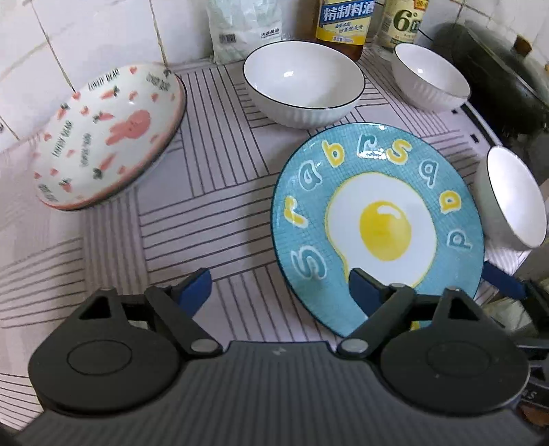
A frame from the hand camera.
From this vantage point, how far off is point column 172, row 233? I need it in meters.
0.215
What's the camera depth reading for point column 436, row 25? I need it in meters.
0.363
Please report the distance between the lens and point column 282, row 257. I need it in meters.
0.181
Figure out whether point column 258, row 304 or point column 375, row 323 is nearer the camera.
point column 375, row 323
